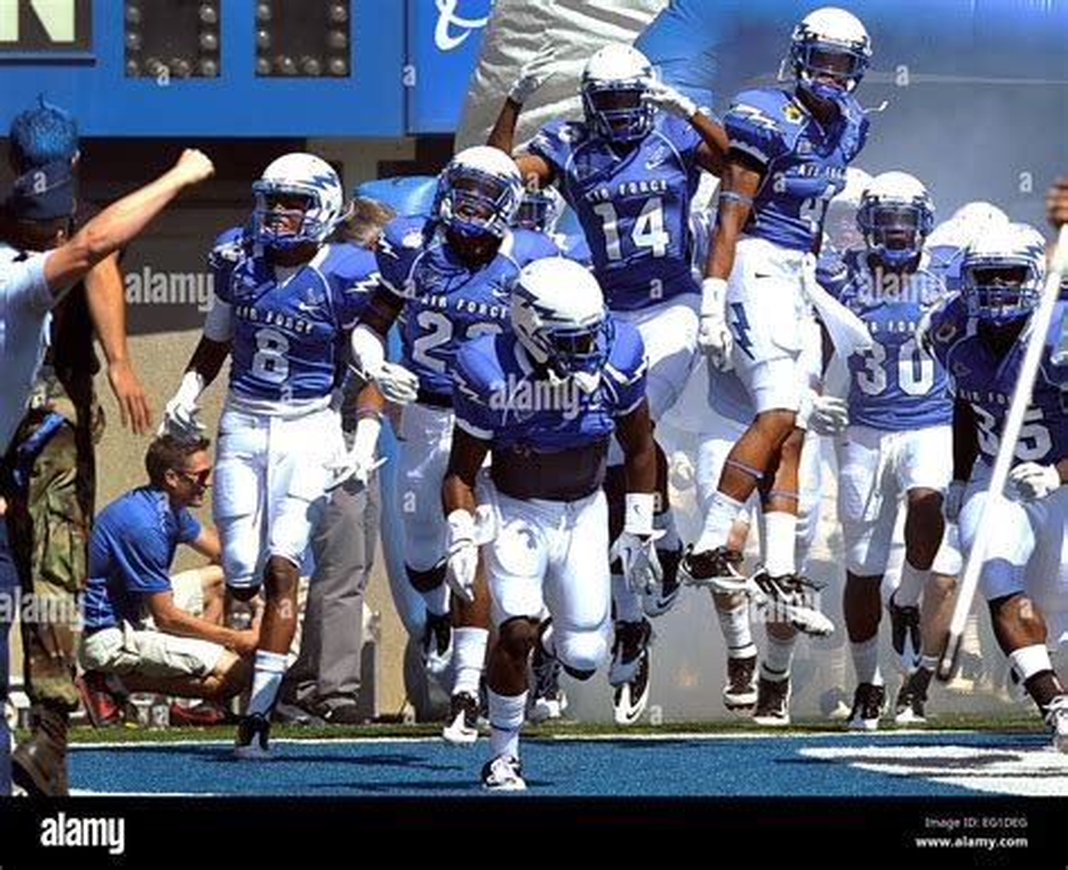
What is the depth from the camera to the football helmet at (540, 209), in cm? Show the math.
Opposite edges: (516, 212), (560, 212)
Physical span across the view ≈ 15.9 cm
Apparent span = 560 - 516 = 44 px
Focal length ≈ 3640 px
Depth = focal length × physical span / apparent span = 3640 × 15.9 / 44 = 1315.4 cm
